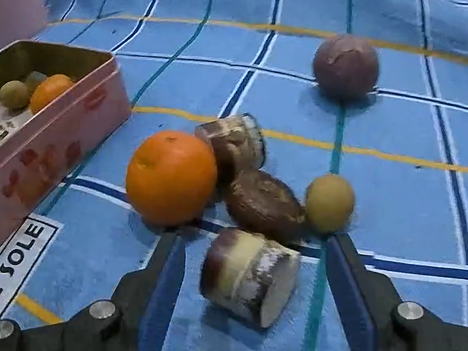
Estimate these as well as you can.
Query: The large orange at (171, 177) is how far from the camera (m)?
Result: Around 0.156 m
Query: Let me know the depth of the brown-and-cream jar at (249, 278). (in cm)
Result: Around 12.1 cm
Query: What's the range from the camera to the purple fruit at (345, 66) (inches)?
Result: Around 9.1 in
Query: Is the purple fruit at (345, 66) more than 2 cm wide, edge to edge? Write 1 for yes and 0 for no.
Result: 1
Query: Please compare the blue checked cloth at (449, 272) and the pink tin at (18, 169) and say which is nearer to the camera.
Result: The blue checked cloth
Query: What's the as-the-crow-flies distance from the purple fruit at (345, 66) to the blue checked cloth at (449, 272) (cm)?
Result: Around 14.9 cm
